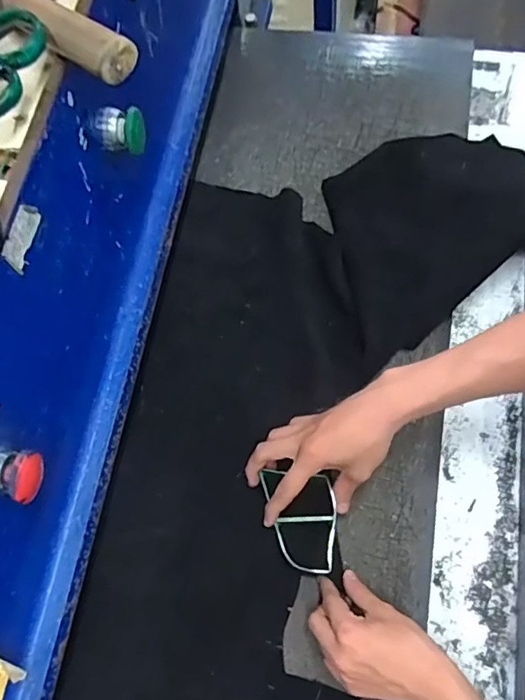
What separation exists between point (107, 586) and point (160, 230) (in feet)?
1.267

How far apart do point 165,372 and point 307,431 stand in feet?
0.689

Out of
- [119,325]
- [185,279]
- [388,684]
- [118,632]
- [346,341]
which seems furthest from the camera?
[185,279]

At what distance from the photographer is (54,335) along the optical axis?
1.452ft

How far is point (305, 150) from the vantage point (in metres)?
0.799

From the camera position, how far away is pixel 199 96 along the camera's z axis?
72.1 cm

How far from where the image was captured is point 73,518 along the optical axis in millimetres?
468

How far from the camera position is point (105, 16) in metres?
0.526

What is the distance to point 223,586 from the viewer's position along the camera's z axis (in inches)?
20.10

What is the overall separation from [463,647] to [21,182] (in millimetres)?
568

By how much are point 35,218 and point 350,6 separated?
8.045ft

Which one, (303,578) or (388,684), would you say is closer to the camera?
(388,684)

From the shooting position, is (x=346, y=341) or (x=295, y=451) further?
(x=346, y=341)

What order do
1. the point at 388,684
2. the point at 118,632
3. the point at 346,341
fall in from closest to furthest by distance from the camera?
the point at 388,684, the point at 118,632, the point at 346,341

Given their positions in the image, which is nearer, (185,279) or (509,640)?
(509,640)

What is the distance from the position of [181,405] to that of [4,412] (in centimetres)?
25.4

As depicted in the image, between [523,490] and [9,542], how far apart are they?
1.716 feet

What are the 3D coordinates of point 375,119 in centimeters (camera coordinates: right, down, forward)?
(15.2, -29.9, 81.1)

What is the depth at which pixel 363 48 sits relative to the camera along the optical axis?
89.0 centimetres

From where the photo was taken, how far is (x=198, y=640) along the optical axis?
0.480m

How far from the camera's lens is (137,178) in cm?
59.8

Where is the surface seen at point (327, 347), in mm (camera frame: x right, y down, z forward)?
(74, 7, 635)

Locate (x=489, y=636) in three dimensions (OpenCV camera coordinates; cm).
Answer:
(23.3, 29.7, 50.3)
